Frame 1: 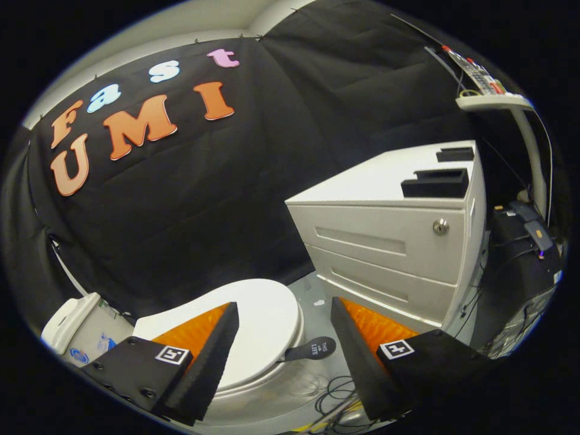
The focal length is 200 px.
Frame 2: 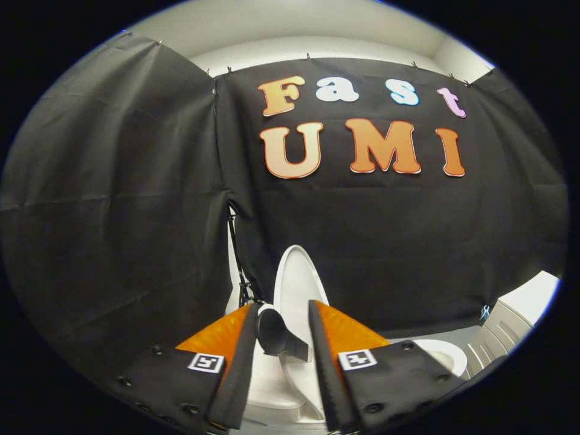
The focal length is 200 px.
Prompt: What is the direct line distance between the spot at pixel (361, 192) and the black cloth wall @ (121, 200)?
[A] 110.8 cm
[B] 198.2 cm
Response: [A]

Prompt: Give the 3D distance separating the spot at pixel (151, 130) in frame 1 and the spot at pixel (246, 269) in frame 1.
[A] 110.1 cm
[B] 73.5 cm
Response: [A]

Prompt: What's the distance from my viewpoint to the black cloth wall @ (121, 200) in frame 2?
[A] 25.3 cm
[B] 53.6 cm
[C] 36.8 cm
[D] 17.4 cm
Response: [B]

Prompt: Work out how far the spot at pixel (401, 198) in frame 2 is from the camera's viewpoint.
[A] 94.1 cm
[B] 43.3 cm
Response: [A]

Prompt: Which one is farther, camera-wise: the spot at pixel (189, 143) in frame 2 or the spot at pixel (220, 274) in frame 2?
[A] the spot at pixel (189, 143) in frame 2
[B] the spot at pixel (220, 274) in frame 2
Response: [B]

